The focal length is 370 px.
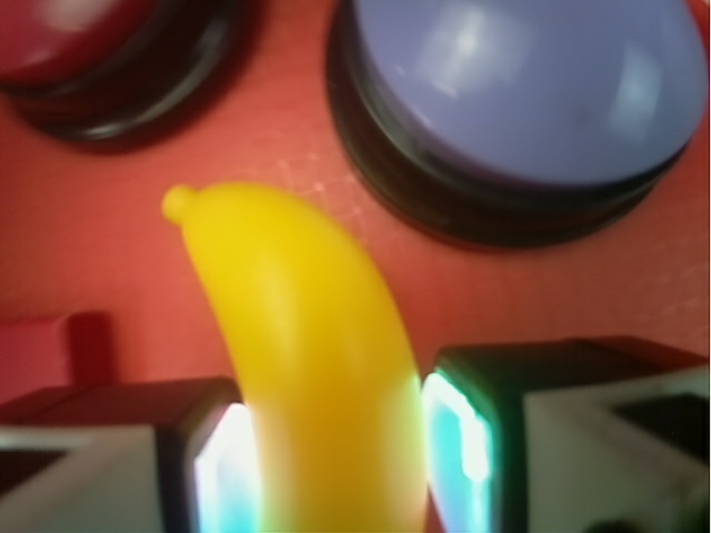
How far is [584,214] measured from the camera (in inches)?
2.92

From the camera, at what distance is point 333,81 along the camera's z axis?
8.2 centimetres

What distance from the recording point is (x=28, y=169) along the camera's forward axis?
0.350 feet

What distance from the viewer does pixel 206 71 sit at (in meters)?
0.09

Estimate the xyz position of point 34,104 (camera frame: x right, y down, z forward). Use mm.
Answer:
(-74, -41, 82)

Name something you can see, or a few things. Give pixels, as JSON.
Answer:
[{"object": "banana", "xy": [300, 354]}]

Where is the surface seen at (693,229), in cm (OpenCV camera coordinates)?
(9.3, -1.1, 8.6)

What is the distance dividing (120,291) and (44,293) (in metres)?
0.03

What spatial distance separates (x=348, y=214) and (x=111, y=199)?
69 mm

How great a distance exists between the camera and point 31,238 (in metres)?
0.11

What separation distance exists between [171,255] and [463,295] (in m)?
0.08

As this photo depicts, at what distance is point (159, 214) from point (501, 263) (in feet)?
0.30

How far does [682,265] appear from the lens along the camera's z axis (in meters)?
0.09

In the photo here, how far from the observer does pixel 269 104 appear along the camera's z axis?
0.10m

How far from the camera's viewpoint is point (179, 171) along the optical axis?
0.10 m
